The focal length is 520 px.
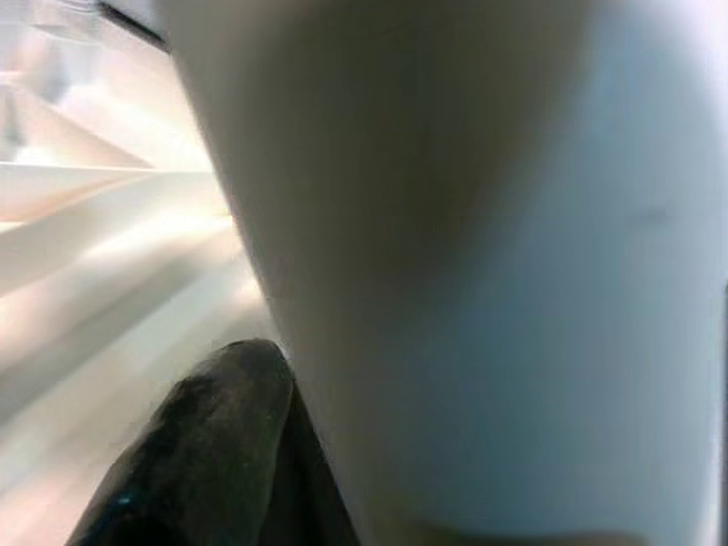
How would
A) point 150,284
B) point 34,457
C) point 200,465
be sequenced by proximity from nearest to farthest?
point 200,465 → point 34,457 → point 150,284

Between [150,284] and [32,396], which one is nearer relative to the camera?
[32,396]

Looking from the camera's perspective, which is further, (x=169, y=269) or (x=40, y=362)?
(x=169, y=269)

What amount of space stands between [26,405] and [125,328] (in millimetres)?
52

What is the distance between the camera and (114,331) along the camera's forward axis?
0.712ft

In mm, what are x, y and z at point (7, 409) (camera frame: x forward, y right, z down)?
(172, -115, 44)

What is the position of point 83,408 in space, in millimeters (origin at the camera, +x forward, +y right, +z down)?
(180, -95, 46)

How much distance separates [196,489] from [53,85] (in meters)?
0.378

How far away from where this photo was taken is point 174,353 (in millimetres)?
214

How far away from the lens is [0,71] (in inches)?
13.19

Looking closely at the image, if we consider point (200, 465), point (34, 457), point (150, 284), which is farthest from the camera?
point (150, 284)

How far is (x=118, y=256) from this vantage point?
0.255m

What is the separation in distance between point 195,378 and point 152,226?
22.2cm

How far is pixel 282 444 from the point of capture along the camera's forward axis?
80 mm

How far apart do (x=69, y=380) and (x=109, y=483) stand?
145mm

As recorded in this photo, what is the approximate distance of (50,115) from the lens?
311mm

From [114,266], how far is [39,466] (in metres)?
0.112

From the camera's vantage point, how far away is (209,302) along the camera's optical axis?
0.824 feet

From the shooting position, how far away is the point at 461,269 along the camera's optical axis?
0.080 metres

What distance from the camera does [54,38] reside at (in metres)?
0.384

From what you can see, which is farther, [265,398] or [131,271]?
[131,271]

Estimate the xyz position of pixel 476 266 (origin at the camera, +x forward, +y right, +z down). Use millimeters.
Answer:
(79, 17, -1)
